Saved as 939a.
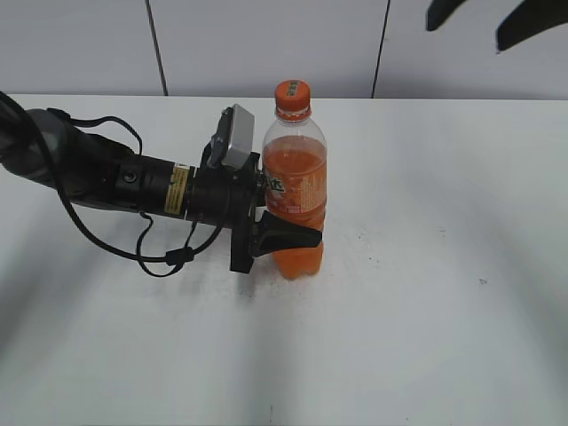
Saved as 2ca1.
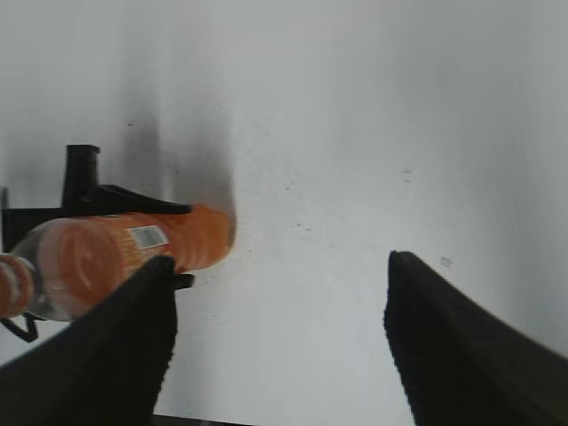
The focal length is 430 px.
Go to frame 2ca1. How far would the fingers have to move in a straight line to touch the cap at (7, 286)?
152 mm

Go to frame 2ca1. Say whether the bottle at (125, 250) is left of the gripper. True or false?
True

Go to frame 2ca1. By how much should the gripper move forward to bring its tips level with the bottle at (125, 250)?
126 mm

